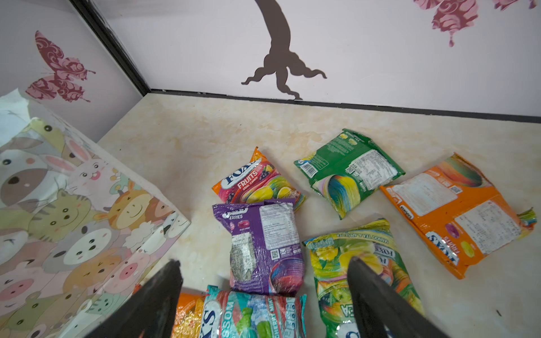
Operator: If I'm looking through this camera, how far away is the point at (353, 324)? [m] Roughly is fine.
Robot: 0.22 meters.
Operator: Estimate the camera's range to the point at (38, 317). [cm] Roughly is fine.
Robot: 22 centimeters.
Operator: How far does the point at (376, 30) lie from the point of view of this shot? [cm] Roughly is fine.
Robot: 40 centimeters.
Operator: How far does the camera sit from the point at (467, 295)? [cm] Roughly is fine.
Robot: 24 centimeters.
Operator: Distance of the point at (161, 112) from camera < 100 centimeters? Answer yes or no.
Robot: Yes.
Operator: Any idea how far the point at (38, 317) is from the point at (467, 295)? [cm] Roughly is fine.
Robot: 53 centimeters.
